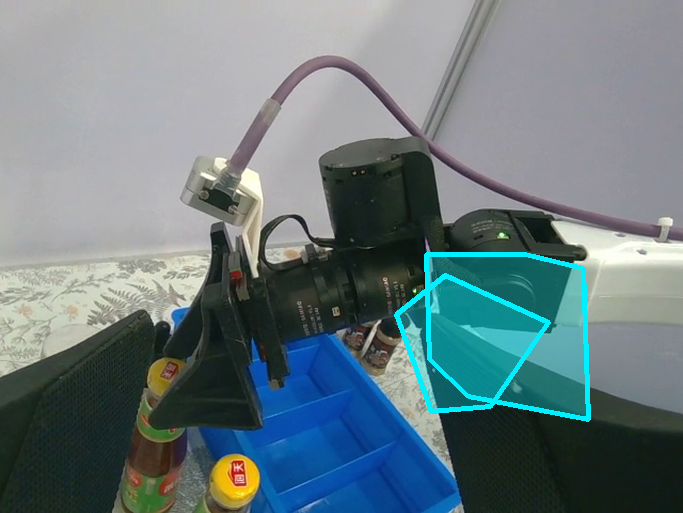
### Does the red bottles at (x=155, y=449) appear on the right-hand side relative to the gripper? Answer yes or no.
No.

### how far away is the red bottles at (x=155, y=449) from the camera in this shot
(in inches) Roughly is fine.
15

